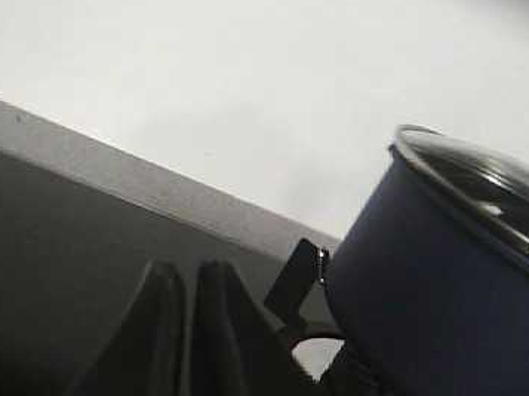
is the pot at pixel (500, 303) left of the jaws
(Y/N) N
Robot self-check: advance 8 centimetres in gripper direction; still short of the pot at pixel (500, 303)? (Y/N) Y
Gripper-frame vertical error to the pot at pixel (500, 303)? down by 10.0 centimetres
